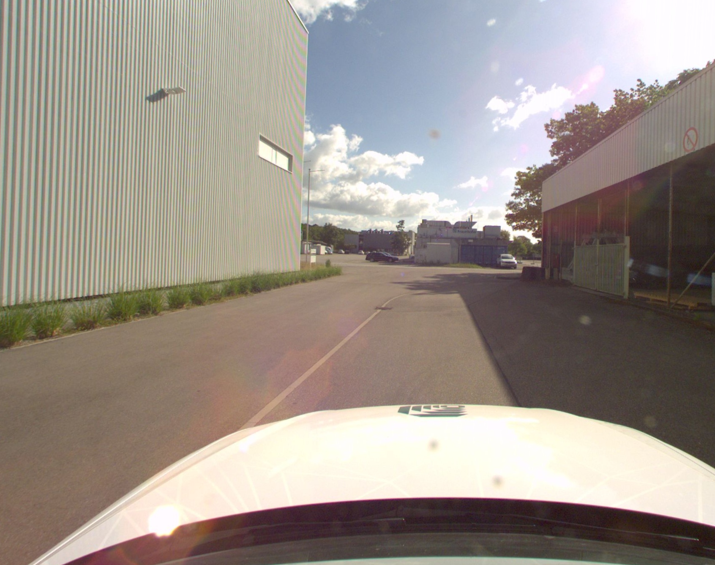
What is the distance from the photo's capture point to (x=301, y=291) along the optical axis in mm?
15733

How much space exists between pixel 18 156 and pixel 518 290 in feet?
49.9

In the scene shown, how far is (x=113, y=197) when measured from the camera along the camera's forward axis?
38.2 ft

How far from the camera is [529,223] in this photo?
30.1 metres

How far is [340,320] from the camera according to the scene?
983 centimetres

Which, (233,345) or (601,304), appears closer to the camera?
(233,345)

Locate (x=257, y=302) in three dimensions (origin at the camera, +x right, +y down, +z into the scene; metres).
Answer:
(-2.69, 0.53, 12.44)

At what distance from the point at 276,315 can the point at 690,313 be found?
32.4 feet

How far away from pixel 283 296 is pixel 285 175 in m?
10.7

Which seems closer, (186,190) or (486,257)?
(186,190)

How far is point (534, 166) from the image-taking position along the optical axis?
3213 centimetres

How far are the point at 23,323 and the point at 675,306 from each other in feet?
44.1

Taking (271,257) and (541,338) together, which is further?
(271,257)

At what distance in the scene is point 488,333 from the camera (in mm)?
7611

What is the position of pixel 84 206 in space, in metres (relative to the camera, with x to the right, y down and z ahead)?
(-6.28, -1.84, 10.84)

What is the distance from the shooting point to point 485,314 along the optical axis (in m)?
9.94

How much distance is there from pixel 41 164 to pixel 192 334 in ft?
17.3

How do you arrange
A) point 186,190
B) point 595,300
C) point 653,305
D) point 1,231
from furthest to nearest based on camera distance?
point 186,190 → point 595,300 → point 653,305 → point 1,231

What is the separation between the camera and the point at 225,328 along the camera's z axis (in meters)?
8.56

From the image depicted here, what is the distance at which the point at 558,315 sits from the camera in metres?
9.43

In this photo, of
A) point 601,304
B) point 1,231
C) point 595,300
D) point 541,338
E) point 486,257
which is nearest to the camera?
point 541,338

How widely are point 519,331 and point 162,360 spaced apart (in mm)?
5979

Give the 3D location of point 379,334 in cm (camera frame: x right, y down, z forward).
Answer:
(51, 99, 814)
